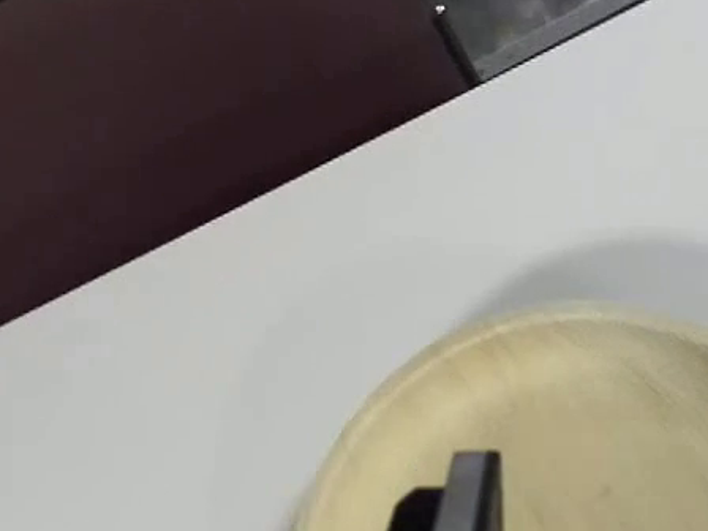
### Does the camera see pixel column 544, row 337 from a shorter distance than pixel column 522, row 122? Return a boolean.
True

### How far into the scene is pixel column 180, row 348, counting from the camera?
62.2 cm

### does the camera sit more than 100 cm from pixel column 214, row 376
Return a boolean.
False

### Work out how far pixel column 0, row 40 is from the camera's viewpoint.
78.7 cm

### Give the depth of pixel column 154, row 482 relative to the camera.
58.6 cm

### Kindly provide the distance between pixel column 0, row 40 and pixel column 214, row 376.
31.5 cm

